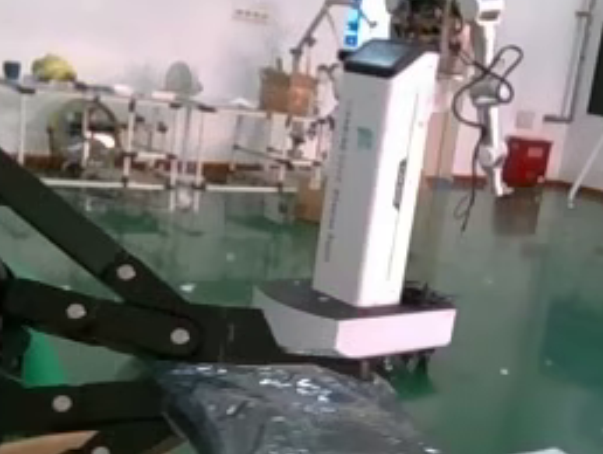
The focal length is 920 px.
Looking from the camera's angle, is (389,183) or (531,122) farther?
(531,122)

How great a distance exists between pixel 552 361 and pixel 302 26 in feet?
12.226

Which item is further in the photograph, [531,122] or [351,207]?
[531,122]

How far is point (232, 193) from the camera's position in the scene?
626.3cm

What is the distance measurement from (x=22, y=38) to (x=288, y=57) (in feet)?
5.738

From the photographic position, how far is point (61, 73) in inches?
225.70

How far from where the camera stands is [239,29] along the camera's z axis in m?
6.392

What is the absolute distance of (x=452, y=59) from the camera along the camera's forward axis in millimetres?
3251

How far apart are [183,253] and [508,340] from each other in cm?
178.7

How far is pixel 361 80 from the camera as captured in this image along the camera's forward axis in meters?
3.124

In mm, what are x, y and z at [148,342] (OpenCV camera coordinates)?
(-43, 33, 264)

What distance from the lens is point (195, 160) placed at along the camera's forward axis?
616.7cm

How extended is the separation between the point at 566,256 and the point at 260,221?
1888mm

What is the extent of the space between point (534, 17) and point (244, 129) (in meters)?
2.764

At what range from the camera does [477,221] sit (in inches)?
244.42

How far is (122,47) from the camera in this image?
238.12 inches

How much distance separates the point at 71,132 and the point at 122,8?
85.4 centimetres

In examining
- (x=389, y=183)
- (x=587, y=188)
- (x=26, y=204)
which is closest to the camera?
(x=26, y=204)

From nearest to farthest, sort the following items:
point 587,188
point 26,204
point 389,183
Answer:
1. point 26,204
2. point 389,183
3. point 587,188

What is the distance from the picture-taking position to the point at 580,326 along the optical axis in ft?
13.432

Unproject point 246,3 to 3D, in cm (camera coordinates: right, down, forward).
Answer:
(-35.3, -149.5, 636.2)

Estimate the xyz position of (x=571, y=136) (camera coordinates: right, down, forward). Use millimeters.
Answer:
(2304, -773, 7679)
